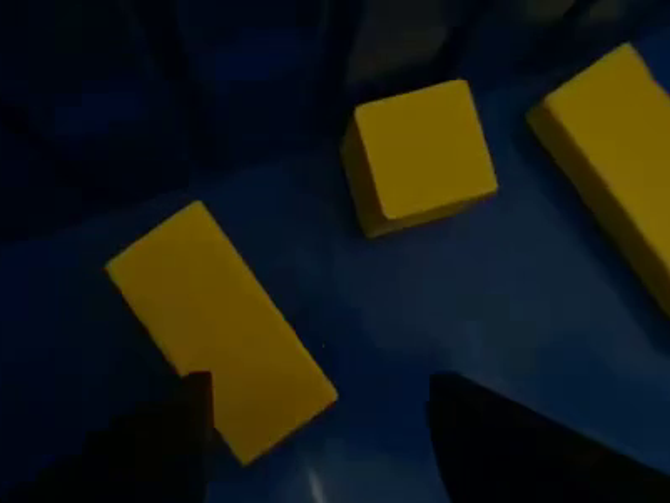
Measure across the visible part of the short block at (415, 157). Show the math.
Physical size ≈ 3.4 cm
Endpoints: (346, 176), (483, 139)
Size in pixels = sqrt((483 - 346)^2 + (176 - 139)^2) = 142 px
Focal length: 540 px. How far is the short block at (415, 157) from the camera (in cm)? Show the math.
Depth = focal length * physical size / size in pixels = 540 * 3.4 / 142 = 12.9 cm
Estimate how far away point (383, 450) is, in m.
0.138
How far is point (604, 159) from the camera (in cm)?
13.9
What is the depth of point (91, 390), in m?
0.137
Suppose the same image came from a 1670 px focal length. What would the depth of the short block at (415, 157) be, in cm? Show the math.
Depth = focal length * physical size / size in pixels = 1670 * 3.4 / 142 = 40.0 cm
